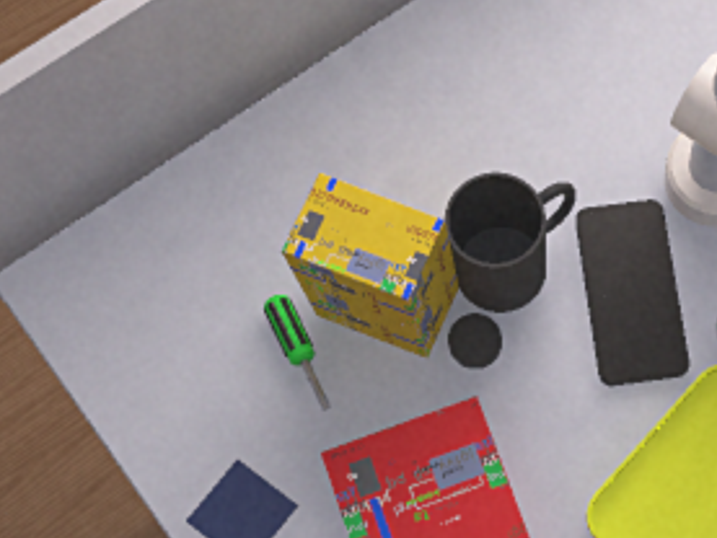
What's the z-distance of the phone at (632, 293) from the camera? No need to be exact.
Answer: about 1115 mm
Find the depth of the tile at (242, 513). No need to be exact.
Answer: about 1105 mm
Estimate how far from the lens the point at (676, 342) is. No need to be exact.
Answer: about 1097 mm
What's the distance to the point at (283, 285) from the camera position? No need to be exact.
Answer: about 1166 mm
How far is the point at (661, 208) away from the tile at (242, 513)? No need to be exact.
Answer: about 418 mm
